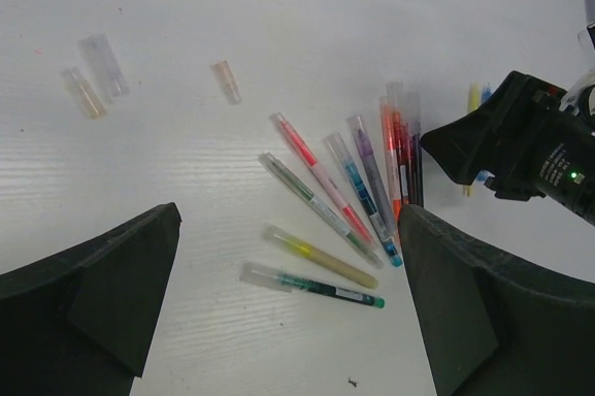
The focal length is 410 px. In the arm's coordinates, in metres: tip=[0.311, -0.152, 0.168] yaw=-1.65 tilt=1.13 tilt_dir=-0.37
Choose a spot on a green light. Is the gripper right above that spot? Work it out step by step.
Green light: pixel (572, 176)
Spot straight below the gripper: (178, 222)
Error right in the image ≈ 0.238 m
Error up in the image ≈ 0.031 m
Image right, in the arm's axes = (cos(yaw), sin(yaw)) = (cos(-1.65), sin(-1.65)) = (-0.079, -0.997)
Image up, in the arm's axes = (-sin(yaw), cos(yaw)) = (0.997, -0.079)
Move = error right · image right + error up · image up = 0.238 · (-0.079, -0.997) + 0.031 · (0.997, -0.079) = (0.012, -0.240) m
Target = tip + move = (0.311, -0.152) + (0.012, -0.240) = (0.323, -0.392) m
Distance to move = √(0.012² + (-0.240)²) = 0.240 m
Lined up (within 0.02 m)? 0.240 ≥ 0.02, so no
